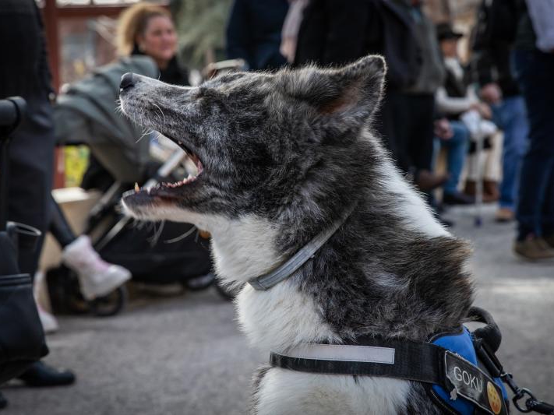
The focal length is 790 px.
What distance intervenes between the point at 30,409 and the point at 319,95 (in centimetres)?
252

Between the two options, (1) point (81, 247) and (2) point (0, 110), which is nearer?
(2) point (0, 110)

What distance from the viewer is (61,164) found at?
9.62m

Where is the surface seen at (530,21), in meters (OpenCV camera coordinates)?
(2.04, -1.50, 6.39)

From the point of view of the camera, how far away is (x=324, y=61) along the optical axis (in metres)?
5.42

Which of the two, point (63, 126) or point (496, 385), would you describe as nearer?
point (496, 385)

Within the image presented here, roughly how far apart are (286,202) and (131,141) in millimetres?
3867

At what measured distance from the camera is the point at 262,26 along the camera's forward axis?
279 inches

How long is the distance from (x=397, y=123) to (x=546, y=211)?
6.99ft

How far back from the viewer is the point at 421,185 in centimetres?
765

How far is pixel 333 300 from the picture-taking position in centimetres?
222

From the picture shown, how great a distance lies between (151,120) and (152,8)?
477 cm

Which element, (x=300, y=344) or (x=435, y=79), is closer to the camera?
(x=300, y=344)

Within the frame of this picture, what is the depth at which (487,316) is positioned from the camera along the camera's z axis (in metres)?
2.53

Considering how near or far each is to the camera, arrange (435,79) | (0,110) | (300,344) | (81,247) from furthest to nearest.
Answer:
(435,79)
(81,247)
(0,110)
(300,344)

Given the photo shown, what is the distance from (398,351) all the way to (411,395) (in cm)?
12

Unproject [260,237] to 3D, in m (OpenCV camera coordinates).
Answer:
(-0.05, 0.09, 2.33)

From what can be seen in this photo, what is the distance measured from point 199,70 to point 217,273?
2025 cm

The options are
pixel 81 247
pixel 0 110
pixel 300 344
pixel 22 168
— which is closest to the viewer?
pixel 300 344

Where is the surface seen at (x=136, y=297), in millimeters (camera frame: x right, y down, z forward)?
(-1174, 750, 6665)

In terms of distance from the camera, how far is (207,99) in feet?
8.53

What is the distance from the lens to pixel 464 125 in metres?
11.1

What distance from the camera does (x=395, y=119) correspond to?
19.8 ft
